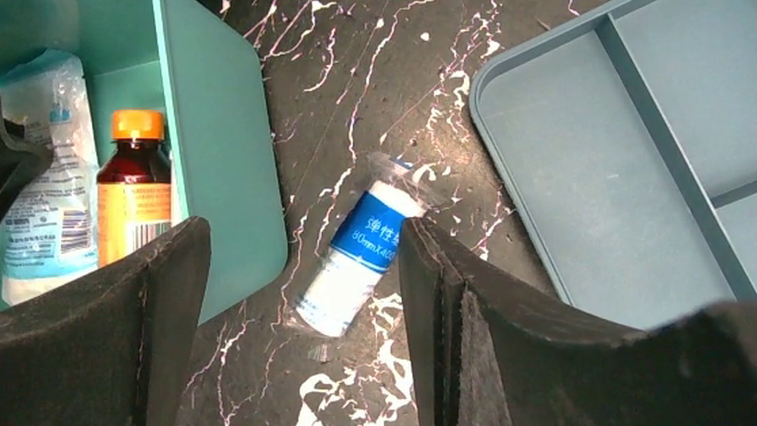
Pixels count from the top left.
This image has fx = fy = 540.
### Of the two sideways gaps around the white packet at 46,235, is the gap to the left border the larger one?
no

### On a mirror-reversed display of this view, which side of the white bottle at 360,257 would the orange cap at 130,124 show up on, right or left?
right

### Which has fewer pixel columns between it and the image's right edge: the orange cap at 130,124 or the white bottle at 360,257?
the white bottle

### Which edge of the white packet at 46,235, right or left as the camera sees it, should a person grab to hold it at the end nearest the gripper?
right

